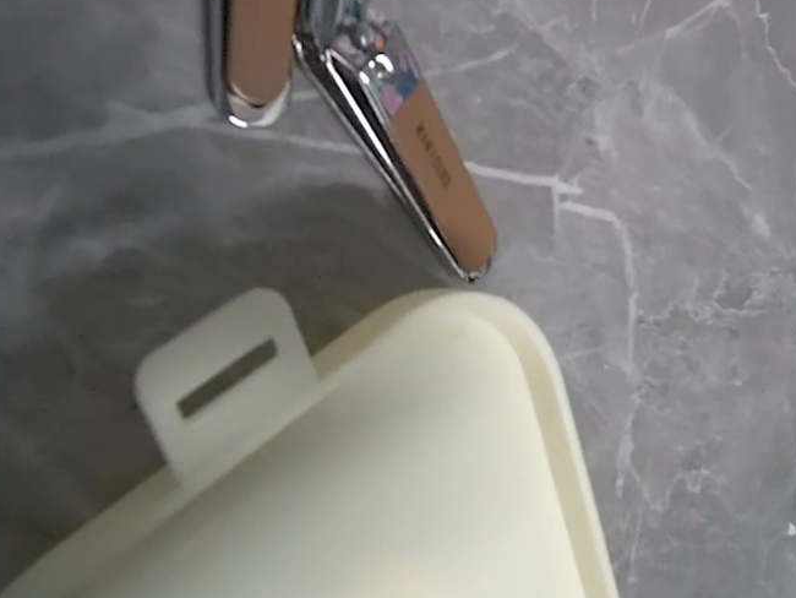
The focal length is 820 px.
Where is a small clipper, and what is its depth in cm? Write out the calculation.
Pixel: (348, 39)
Endpoints: (356, 140), (429, 89)
Span in pixels = sqrt((429 - 356)^2 + (140 - 89)^2) = 89 px
Real span: about 1.4 cm
Distance from the camera = focal length * real span / span in pixels = 820 * 1.4 / 89 = 12.9 cm
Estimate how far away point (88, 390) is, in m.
0.108
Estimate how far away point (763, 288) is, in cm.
22.6
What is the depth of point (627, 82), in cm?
18.0
